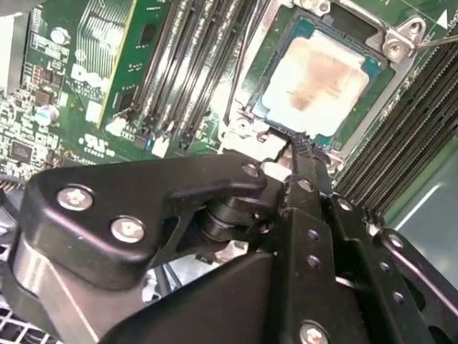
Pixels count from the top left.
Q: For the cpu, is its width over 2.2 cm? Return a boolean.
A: True
